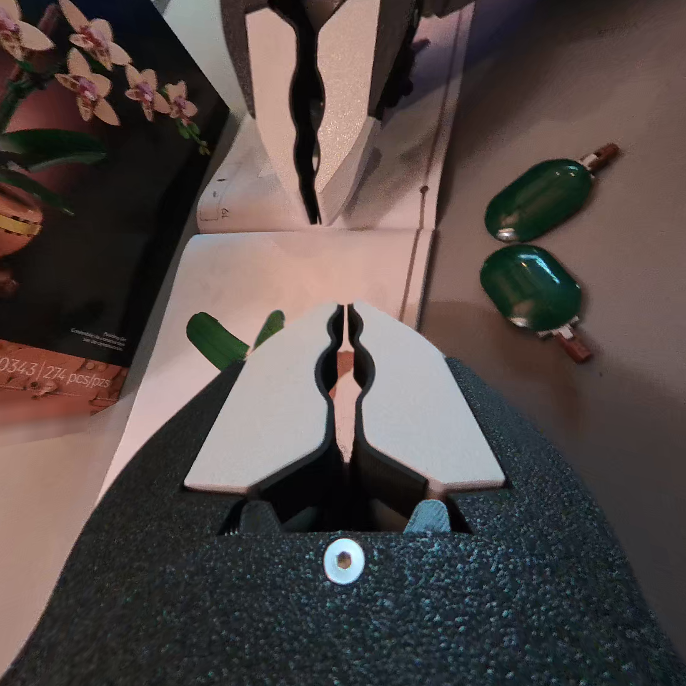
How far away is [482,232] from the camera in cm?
17.1

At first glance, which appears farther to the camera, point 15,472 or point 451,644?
point 15,472

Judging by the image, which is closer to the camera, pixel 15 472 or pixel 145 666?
pixel 145 666

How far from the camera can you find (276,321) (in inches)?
7.94

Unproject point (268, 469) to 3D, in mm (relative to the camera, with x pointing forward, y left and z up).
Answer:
(68, 15, -25)

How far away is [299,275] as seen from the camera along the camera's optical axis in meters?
0.20

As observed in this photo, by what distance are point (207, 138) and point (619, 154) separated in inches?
11.12

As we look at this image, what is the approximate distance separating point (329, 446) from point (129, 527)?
3.8cm

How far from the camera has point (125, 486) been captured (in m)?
0.07

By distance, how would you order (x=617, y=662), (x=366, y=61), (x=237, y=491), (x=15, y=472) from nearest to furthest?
(x=617, y=662) → (x=237, y=491) → (x=366, y=61) → (x=15, y=472)

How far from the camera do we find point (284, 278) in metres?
0.21

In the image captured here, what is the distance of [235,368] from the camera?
93mm

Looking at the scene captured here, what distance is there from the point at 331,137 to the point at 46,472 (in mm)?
288

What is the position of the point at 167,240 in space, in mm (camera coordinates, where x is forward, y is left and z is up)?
(253, 134, 79)

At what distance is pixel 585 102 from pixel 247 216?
8.17 inches

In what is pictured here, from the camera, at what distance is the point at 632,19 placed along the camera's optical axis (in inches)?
6.78

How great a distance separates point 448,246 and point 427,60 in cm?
14.6

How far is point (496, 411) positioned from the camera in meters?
0.08

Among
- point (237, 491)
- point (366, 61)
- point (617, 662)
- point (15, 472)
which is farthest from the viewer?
point (15, 472)

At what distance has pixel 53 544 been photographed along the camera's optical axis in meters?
0.22

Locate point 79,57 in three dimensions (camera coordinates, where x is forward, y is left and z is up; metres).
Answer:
(0.184, 0.150, 0.163)

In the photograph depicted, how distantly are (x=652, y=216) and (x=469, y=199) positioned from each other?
78 millimetres
